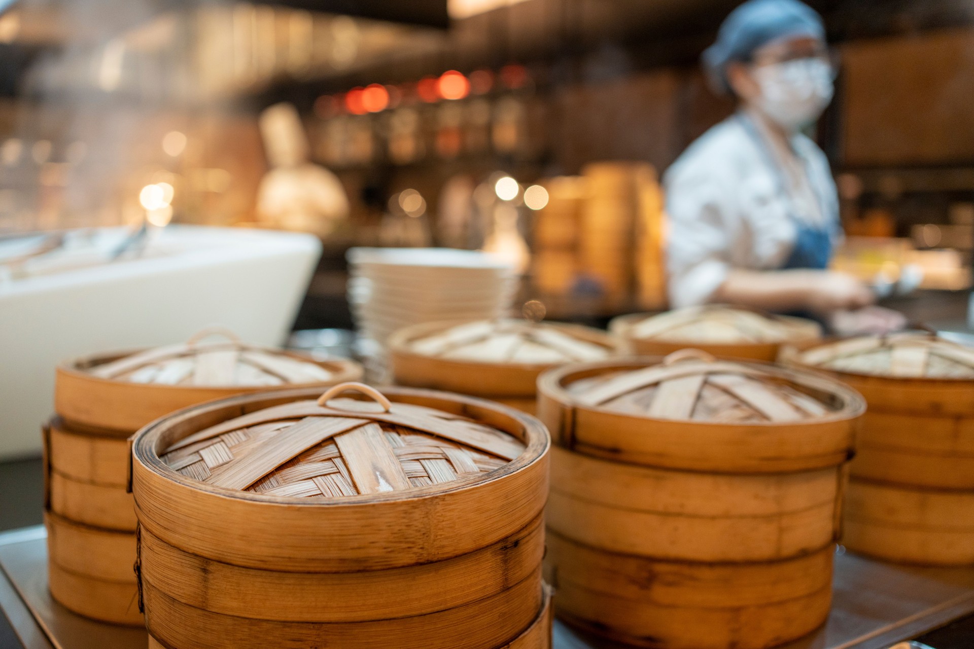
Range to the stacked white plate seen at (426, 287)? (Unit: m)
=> 1.147 m
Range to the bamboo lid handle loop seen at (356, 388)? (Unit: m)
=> 0.586 m
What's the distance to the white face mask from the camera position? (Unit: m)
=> 1.422 m
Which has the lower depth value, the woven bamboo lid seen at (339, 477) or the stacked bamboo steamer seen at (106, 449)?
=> the woven bamboo lid
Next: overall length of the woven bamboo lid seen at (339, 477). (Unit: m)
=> 0.207 m
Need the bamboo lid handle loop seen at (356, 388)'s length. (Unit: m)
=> 0.037 m
